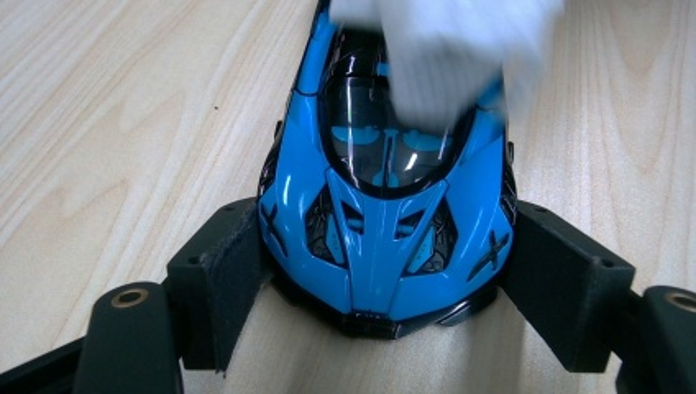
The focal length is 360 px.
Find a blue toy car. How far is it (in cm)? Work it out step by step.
Pixel: (388, 201)
Endpoints: (273, 146), (511, 228)
Size in the image = √((511 − 273)² + (228 − 146)²) = 252 px
Actual size ≈ 5.8 cm
Depth = focal length × actual size / size in the image = 360 × 5.8 / 252 = 8.3 cm
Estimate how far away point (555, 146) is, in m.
0.121
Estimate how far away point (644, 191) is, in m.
0.112
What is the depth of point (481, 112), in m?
0.085
